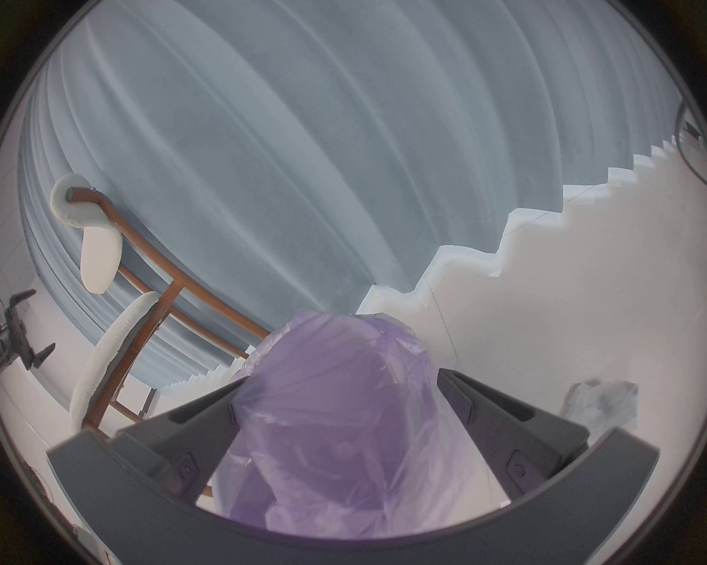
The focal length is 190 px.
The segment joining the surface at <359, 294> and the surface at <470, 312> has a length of 9.9 in.
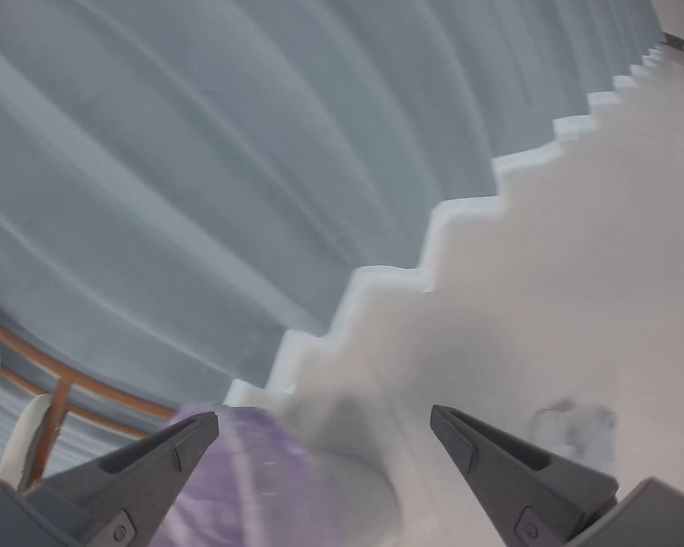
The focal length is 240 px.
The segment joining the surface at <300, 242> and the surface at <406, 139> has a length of 9.7 in.
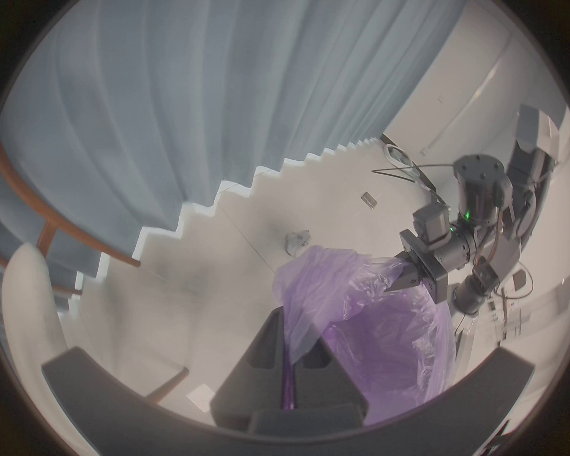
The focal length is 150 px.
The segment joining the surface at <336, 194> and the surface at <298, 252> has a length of 18.3 in.
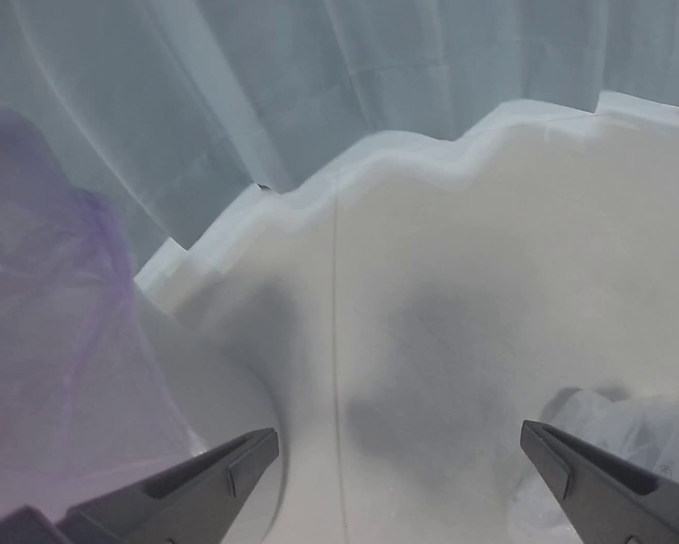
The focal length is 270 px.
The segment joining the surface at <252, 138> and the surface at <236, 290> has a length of 7.0 in.
